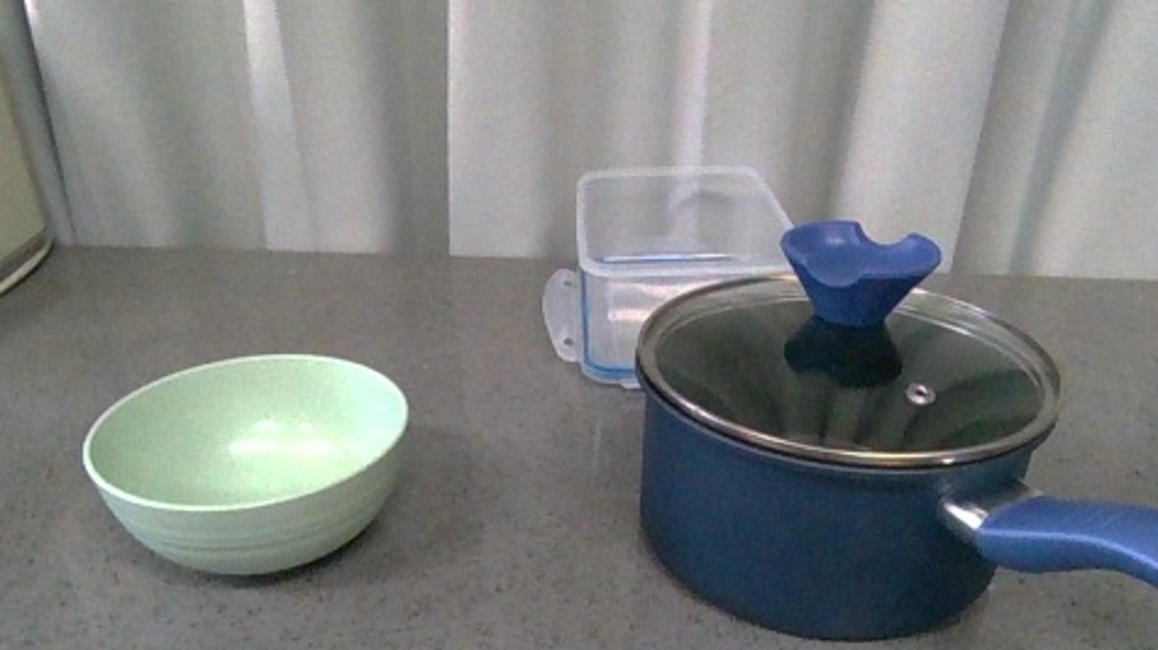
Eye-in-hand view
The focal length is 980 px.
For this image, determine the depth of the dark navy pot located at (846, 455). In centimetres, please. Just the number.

33.6

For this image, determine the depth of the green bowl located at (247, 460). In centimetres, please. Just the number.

47.4

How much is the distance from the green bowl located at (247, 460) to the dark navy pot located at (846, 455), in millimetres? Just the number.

288

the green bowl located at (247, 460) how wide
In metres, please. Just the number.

0.125

